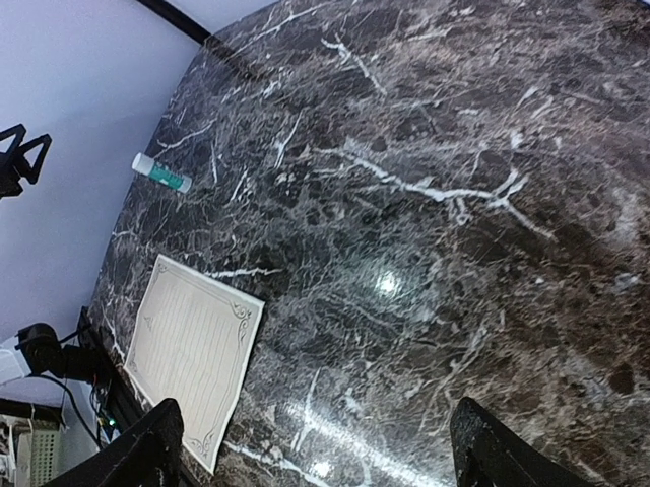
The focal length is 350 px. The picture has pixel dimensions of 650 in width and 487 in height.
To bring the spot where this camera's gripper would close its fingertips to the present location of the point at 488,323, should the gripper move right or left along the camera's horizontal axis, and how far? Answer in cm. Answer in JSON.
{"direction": "right", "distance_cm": 10.3}

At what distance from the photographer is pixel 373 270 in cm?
25.1

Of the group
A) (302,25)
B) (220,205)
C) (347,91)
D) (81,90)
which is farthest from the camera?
(81,90)

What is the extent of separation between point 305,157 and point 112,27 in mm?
658

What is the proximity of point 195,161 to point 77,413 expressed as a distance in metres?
0.56

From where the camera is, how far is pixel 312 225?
0.991 ft

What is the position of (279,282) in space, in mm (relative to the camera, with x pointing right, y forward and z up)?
(-32, 305, -34)

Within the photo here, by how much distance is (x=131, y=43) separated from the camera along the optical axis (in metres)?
0.63

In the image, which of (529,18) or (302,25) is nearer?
(529,18)

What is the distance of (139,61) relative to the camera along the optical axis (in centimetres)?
65.9

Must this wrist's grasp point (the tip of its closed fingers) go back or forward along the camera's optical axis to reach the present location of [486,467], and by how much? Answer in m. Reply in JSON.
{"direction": "back", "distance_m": 0.024}

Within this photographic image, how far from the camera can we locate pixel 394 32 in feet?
1.04

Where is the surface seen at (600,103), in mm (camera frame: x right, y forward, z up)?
(197, 171, 97)

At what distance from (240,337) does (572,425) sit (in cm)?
27.5

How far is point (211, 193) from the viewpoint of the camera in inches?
16.83

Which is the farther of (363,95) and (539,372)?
(363,95)

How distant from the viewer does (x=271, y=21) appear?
0.51 metres

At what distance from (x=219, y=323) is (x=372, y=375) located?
17.6cm

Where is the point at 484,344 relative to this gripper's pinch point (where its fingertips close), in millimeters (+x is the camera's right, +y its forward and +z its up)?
(101, 92, -8)

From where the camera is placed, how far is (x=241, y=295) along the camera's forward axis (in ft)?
1.08

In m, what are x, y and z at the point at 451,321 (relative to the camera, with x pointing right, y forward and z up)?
(0.085, 0.203, -0.048)

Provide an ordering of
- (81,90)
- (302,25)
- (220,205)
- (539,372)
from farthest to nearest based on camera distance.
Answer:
(81,90) → (302,25) → (220,205) → (539,372)

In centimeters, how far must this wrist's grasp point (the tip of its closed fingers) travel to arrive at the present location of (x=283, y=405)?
18.6

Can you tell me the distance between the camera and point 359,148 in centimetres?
29.6

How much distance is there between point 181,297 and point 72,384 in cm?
48.5

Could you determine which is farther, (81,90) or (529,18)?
(81,90)

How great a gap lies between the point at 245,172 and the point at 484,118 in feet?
0.87
